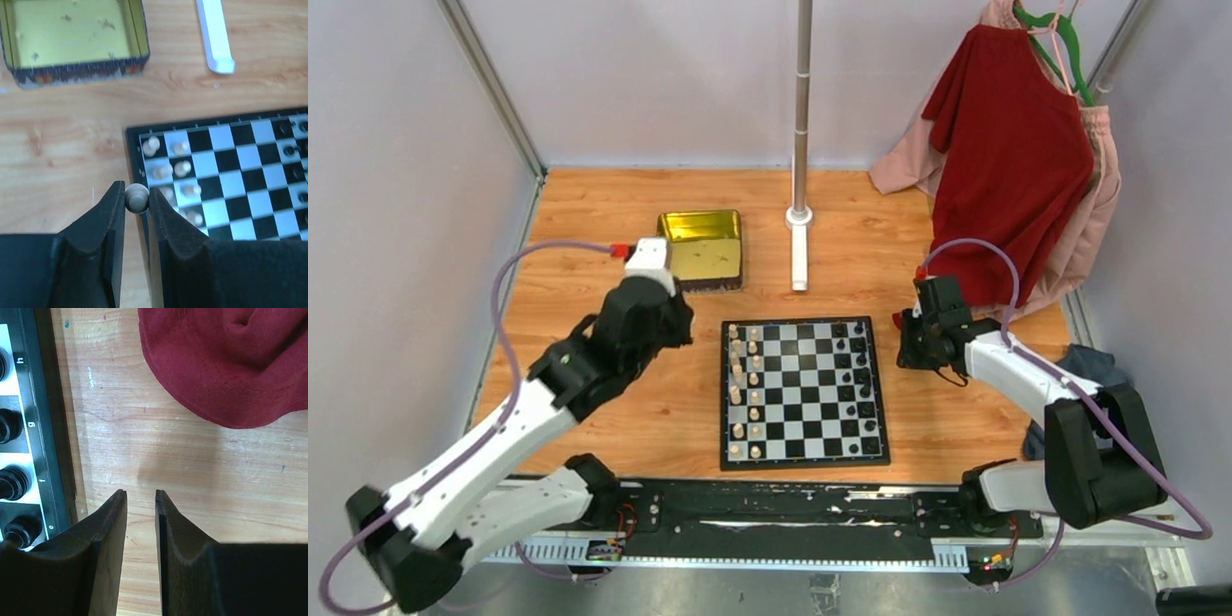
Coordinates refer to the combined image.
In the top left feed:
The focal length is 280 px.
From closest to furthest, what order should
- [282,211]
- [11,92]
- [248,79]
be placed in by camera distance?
1. [11,92]
2. [282,211]
3. [248,79]

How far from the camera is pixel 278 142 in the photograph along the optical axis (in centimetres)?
39.6

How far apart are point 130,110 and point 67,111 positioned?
8.3 centimetres

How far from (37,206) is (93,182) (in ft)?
0.233

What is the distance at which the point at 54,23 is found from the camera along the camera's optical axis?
0.367 m

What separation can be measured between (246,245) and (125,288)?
331 mm

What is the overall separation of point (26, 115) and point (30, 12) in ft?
0.468

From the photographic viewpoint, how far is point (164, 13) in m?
0.414

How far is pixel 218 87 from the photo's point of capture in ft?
1.348

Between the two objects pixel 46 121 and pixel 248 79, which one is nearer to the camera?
pixel 46 121

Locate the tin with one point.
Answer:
[15,64]

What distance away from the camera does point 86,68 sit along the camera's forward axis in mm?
329

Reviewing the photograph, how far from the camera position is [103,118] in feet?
1.183

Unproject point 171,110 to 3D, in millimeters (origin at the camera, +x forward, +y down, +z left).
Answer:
(386, -61, -23)

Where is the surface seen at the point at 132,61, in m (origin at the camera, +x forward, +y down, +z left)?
(0.335, -0.112, 0.026)

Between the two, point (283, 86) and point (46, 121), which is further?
point (283, 86)

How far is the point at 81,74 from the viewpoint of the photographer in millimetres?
339

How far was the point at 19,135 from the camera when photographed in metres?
0.331
